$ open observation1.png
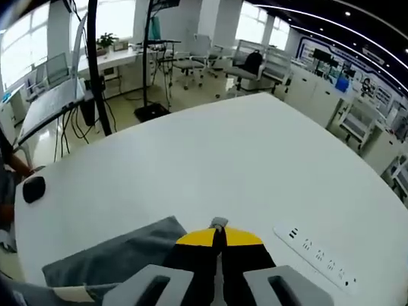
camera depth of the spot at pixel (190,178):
33.6 cm
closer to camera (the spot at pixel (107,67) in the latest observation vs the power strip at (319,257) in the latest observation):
the power strip at (319,257) in the latest observation
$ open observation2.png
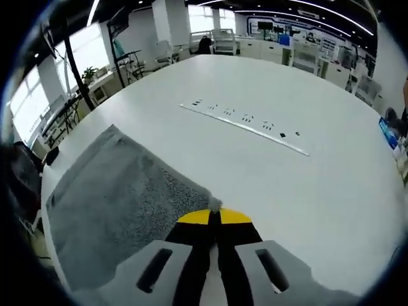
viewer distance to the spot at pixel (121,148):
23.3 cm
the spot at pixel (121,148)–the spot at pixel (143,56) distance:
443.6 cm
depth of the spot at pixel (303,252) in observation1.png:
22.1 cm
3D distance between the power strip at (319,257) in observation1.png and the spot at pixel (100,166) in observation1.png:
52.6 cm
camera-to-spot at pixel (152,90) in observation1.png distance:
244.5 cm
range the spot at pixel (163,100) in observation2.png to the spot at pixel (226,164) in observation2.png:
26.3 cm
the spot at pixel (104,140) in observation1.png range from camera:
39.7 cm
